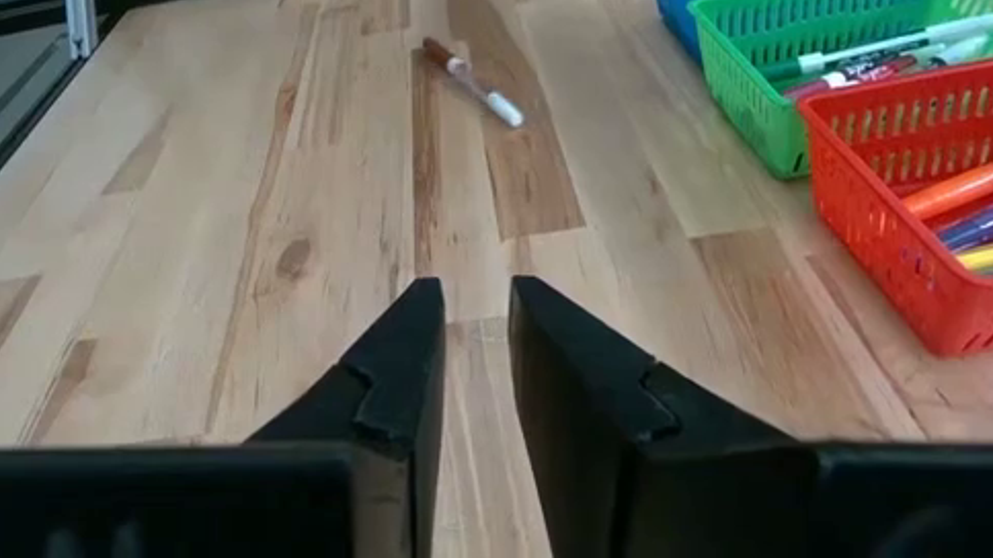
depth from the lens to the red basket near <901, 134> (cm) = 30
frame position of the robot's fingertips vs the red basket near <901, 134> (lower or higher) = lower
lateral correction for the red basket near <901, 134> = right
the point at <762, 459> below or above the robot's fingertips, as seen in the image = below
